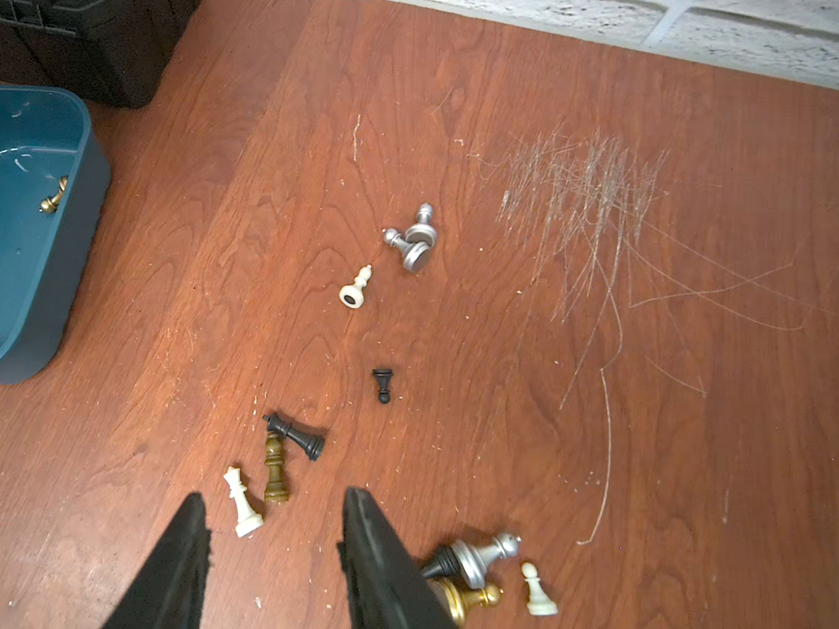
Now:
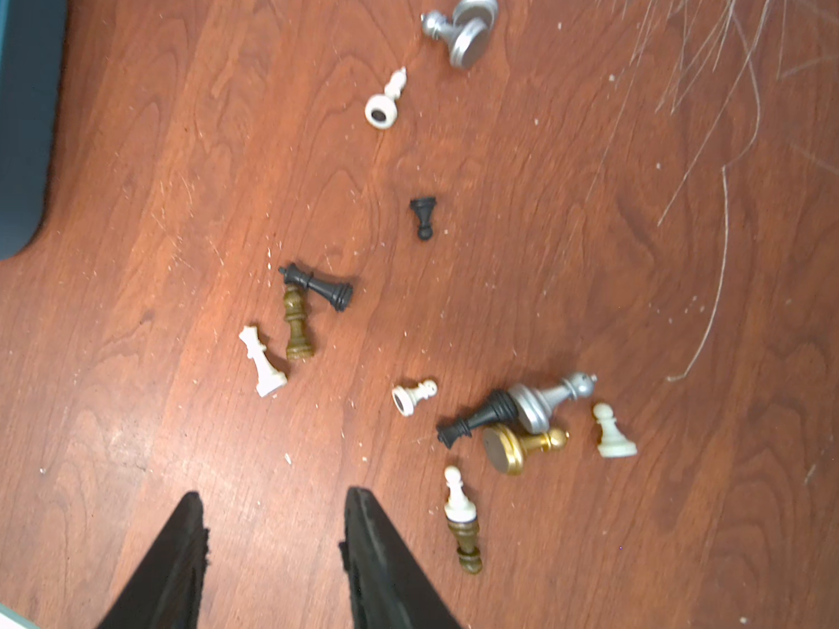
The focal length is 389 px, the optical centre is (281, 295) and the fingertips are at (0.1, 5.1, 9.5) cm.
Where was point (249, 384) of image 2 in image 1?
[228, 523]
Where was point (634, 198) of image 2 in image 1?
[541, 386]
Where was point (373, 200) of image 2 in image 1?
[343, 364]
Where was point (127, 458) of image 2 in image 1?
[101, 594]
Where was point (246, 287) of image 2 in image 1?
[233, 429]
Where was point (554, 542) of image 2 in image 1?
out of view
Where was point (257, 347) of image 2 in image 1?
[239, 488]
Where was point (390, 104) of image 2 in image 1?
[359, 294]
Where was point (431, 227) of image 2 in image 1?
[389, 392]
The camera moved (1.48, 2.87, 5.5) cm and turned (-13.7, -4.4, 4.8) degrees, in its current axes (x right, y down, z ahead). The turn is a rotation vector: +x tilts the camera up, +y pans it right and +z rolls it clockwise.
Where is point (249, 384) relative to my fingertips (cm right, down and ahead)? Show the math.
Match in image 1: (228, 523)
Lens distortion: small, but non-square pixels can throw off triangulation
Depth ≈ 24.9 cm
Right of the camera ≈ -2.1 cm
Down from the camera ≈ 5.3 cm
Offset = (right, down, depth) - fingertips = (-2.1, 5.3, 24.9) - (0.1, 5.1, 9.5) = (-2.2, 0.2, 15.4) cm
Between the fingers? no
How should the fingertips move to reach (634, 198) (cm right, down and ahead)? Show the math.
Match in image 1: (541, 386)
Lens distortion: small, but non-square pixels can throw off triangulation
Depth ≈ 22.1 cm
Right of the camera ≈ 20.2 cm
Down from the camera ≈ -5.1 cm
Offset = (right, down, depth) - fingertips = (20.2, -5.1, 22.1) - (0.1, 5.1, 9.5) = (20.1, -10.2, 12.6) cm
Between the fingers? no
